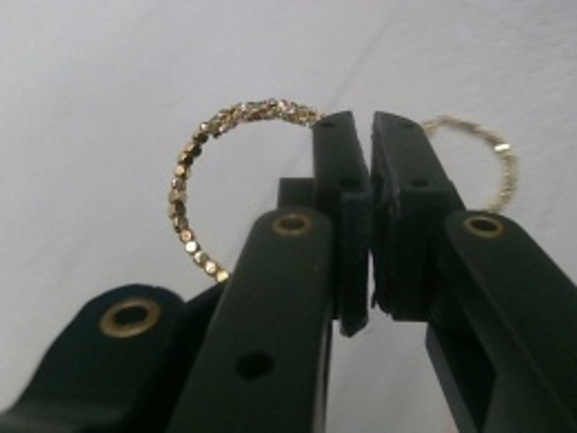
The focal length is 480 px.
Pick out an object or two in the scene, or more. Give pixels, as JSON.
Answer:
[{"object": "gold bracelet", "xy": [191, 185]}]

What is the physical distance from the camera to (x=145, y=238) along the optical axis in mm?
171

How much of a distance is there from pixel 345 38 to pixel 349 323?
0.470ft

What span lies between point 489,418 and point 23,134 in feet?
0.606

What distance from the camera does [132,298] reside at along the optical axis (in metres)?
0.070

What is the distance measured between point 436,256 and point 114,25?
0.178 meters

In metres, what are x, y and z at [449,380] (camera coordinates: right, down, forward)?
(0.027, 0.027, 0.079)

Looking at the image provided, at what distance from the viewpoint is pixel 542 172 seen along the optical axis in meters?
0.179

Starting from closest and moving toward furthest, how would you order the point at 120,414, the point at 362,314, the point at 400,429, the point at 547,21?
the point at 120,414 → the point at 362,314 → the point at 400,429 → the point at 547,21

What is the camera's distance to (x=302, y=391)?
5.1cm

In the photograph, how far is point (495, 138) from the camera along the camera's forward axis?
0.598ft

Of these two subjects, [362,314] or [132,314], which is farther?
[362,314]

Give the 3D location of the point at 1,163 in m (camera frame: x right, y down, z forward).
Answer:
(-0.103, -0.020, 0.182)

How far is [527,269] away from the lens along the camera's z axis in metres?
0.066

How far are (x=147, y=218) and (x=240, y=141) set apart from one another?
44 mm

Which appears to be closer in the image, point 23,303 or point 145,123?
point 23,303

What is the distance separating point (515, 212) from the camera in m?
0.173

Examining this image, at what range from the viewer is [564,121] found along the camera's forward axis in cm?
18.7
